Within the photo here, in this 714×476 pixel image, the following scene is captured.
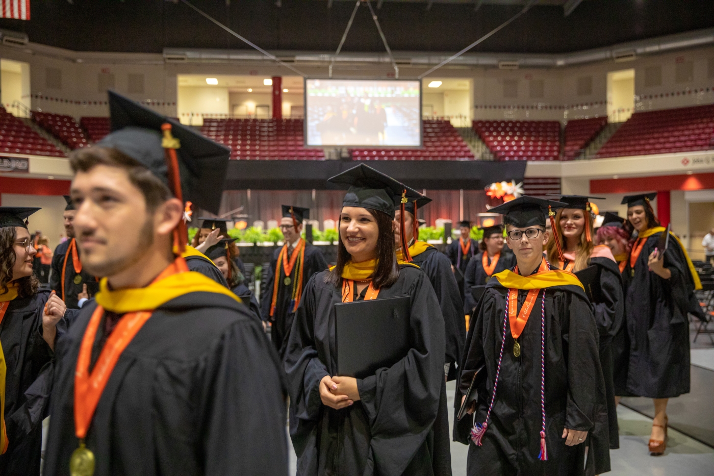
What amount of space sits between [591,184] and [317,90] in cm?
1098

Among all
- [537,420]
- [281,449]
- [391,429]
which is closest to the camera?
[281,449]

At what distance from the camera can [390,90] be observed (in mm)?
15320

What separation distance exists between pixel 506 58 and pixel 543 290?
1983 cm

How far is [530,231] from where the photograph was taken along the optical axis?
275 cm

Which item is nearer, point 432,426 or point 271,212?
point 432,426

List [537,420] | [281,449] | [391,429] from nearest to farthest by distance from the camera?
[281,449], [391,429], [537,420]

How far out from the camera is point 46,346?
2643mm

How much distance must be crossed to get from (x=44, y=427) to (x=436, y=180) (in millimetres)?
15206

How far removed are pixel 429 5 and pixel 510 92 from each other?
487 cm

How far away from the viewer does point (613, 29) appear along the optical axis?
65.5 ft

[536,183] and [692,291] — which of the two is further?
[536,183]

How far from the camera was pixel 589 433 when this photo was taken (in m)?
2.63

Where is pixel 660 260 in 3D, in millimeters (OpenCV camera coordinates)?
(2422, 179, 4320)

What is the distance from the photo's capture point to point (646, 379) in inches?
171

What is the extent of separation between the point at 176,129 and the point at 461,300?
3.23m

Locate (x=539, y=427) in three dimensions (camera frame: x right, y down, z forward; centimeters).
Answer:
(86, 89, 255)

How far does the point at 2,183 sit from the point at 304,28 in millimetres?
11205

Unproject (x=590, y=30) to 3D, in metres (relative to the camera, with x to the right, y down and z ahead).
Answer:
(8.80, -7.83, 20.42)

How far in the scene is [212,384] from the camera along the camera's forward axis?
43.5 inches

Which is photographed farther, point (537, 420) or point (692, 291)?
point (692, 291)

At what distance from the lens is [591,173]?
1830cm

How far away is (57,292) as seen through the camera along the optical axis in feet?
15.3
